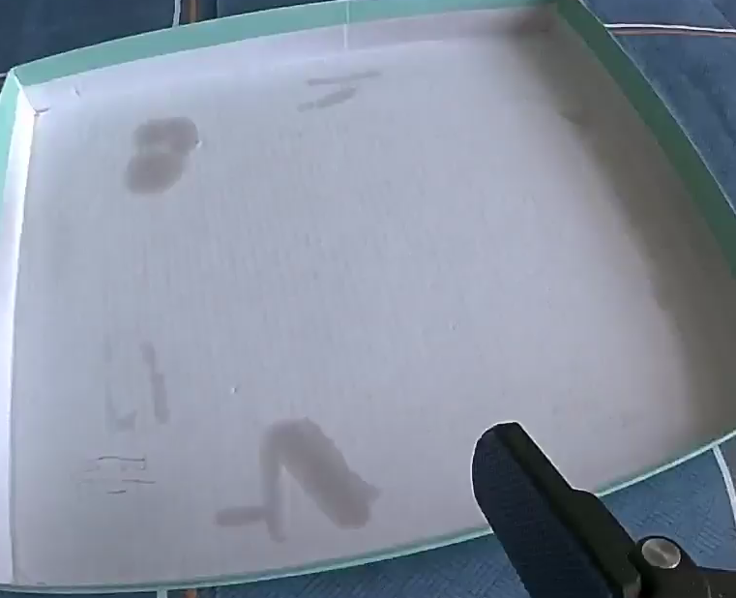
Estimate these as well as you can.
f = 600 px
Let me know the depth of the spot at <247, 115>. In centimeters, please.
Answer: 24.9 cm
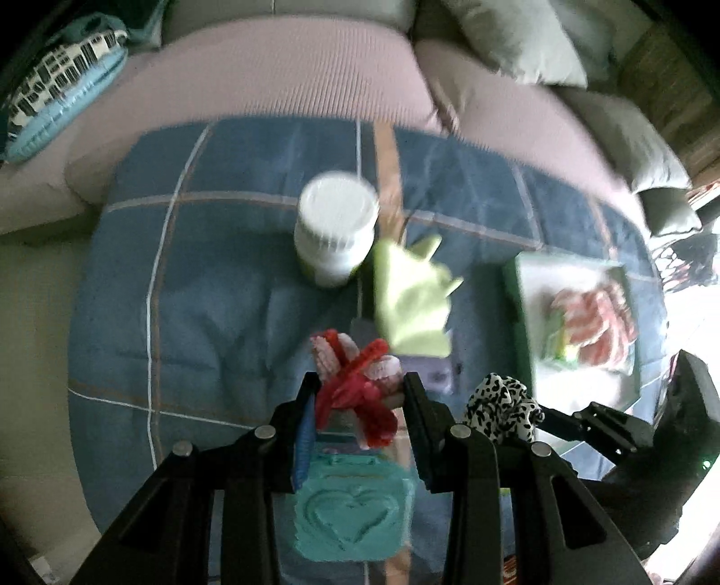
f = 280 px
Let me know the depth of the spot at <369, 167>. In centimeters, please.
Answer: 27.2 cm
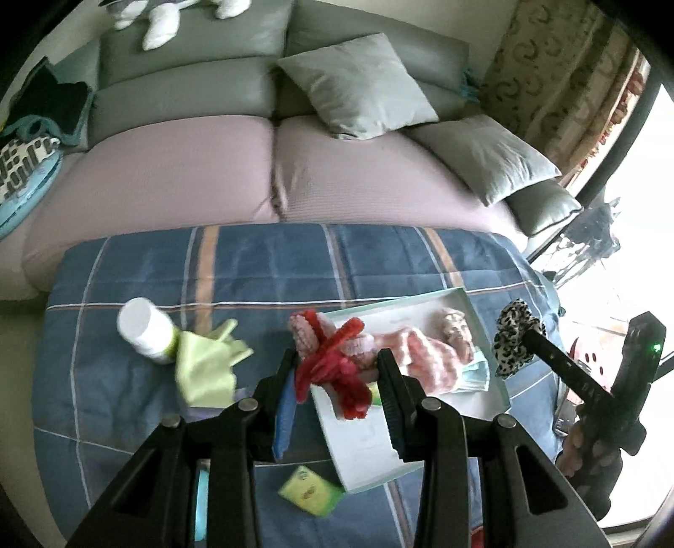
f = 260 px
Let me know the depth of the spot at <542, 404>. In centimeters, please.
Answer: 33.7 cm
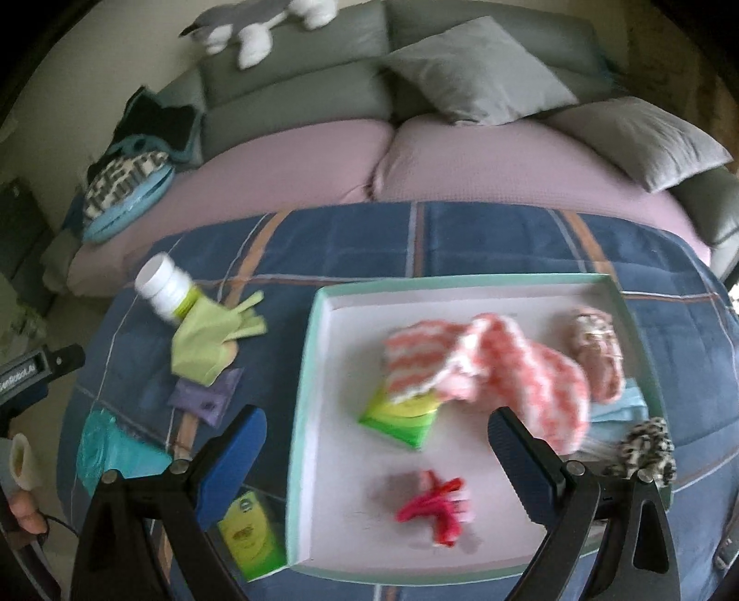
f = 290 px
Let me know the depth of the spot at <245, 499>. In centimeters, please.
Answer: 16.2 cm
